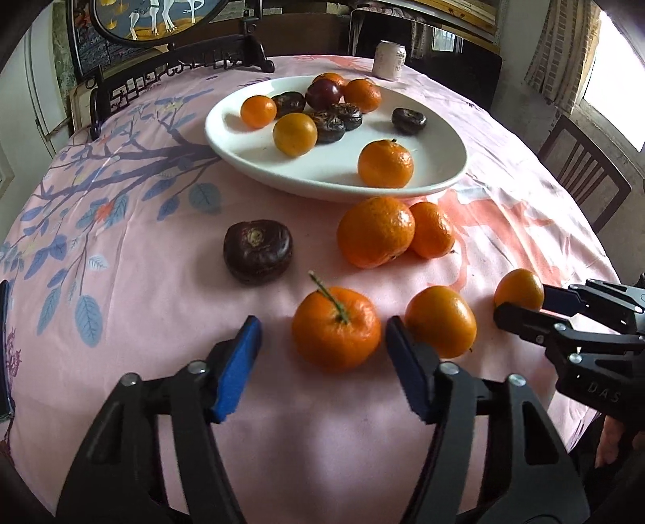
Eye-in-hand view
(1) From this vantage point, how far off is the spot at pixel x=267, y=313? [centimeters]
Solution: 12.7
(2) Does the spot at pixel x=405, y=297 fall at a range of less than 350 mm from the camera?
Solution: Yes.
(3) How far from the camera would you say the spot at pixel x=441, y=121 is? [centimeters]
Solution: 23.2
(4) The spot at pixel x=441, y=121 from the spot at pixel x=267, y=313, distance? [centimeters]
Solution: 27.1
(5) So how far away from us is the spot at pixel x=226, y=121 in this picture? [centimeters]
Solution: 20.4
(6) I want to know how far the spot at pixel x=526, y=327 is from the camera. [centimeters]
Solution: 10.1
